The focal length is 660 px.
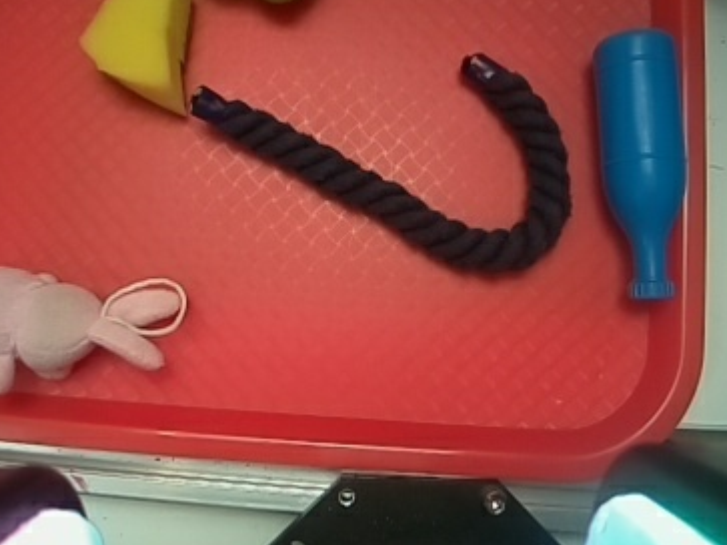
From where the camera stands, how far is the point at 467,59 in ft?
0.98

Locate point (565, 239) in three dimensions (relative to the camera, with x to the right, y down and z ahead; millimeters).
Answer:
(92, -15, 304)

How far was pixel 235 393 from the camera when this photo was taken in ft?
0.94

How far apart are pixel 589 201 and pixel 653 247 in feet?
0.12

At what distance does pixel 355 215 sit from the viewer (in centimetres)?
29.7

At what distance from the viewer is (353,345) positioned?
0.29m

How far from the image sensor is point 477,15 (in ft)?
1.01

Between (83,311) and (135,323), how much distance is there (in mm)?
22

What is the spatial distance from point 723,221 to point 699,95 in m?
0.06

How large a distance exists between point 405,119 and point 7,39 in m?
0.19

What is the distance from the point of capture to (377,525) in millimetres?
266

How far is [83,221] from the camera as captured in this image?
0.947 feet

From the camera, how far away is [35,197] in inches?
11.33

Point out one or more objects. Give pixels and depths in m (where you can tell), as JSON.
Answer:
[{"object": "red tray", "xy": [315, 361], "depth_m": 0.291}, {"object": "yellow sponge", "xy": [143, 29], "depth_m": 0.278}, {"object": "dark blue rope", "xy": [395, 207]}, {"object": "blue bottle", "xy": [643, 149], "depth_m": 0.285}, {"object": "pink plush bunny", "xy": [35, 323], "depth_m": 0.261}]

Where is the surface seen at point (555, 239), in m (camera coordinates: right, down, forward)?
(0.085, -0.015, 0.297)
